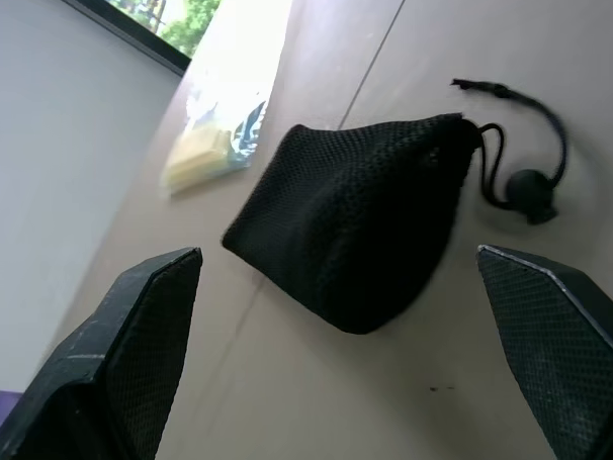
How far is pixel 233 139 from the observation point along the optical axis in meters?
0.313

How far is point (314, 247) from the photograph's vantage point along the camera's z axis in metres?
0.155

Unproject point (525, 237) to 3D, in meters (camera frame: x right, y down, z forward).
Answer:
(0.072, 0.002, 0.132)

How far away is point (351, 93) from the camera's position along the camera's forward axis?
0.241m

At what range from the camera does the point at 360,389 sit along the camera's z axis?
161mm

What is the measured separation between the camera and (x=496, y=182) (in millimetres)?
146

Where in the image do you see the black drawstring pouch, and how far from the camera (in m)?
[356, 222], 0.143 m

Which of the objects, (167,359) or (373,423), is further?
(373,423)

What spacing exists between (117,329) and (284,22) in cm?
33.9

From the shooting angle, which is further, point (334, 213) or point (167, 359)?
point (334, 213)

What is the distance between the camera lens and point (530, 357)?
0.079m

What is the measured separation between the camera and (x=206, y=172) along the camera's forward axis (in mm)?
354

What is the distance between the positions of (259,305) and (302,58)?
0.188 meters

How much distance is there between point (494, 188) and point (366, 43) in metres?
0.145

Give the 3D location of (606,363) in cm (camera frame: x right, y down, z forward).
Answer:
(4.5, 2.0, 5.9)

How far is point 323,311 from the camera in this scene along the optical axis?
150 mm

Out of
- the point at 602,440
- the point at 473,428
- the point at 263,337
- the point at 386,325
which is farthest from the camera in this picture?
the point at 263,337
